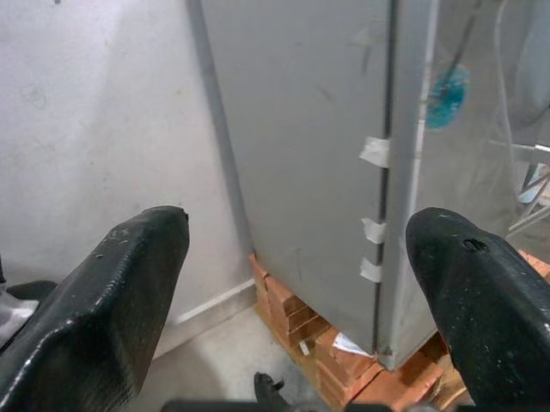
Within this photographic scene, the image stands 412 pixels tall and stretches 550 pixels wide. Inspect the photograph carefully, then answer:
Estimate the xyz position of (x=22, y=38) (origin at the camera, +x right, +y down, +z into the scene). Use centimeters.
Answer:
(-41.0, -27.0, 56.9)

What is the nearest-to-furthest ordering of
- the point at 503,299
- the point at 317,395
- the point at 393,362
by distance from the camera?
the point at 503,299 < the point at 393,362 < the point at 317,395

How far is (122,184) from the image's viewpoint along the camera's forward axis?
0.75 metres

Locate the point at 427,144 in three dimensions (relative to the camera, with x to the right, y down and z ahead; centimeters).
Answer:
(16.8, -6.7, 39.0)

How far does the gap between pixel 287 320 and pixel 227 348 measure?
0.661 ft

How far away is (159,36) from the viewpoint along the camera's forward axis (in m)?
0.67

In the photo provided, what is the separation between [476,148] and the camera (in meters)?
0.47

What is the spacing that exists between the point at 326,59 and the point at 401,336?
461 mm

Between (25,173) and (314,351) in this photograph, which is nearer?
(25,173)

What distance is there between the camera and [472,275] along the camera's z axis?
7.2 cm

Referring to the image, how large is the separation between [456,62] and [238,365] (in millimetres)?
860

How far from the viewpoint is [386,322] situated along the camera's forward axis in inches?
23.54

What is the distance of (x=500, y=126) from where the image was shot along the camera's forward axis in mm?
487

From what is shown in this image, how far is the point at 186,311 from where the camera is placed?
97.6cm

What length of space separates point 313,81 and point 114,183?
0.48 m

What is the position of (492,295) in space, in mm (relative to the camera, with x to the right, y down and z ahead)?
(41, 17, 66)

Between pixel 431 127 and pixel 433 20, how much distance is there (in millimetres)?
109

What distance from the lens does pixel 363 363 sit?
727 mm

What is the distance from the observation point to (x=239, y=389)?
0.88 metres

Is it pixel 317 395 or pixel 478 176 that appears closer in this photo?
pixel 478 176

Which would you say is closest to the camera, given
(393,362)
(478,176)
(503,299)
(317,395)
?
(503,299)

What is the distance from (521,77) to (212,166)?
61.5 cm

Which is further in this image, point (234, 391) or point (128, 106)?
point (234, 391)
